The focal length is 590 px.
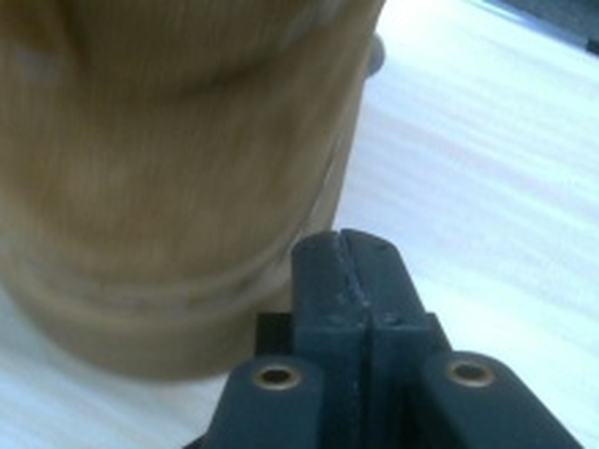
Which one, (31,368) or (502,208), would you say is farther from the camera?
(502,208)

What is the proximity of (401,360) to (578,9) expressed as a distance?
143.9cm

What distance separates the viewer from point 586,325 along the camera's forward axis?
37.5 cm

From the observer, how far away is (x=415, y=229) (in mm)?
380

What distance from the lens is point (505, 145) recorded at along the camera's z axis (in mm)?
410

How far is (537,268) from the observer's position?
384mm

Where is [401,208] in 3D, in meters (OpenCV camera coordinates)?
(0.065, -0.010, 0.384)

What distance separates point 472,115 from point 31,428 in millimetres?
338

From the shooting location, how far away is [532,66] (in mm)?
434

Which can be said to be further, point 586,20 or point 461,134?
point 586,20

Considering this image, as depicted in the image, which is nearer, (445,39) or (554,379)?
(554,379)

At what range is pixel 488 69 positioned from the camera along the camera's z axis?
0.43m

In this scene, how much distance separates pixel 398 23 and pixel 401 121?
0.08 m

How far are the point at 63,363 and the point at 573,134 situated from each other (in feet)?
1.20

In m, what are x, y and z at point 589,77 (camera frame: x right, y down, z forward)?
(0.211, -0.107, 0.439)

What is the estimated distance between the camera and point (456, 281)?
14.66 inches

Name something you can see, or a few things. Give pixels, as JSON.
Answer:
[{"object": "boot", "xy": [159, 118]}]

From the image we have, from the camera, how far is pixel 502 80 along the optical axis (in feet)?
1.40
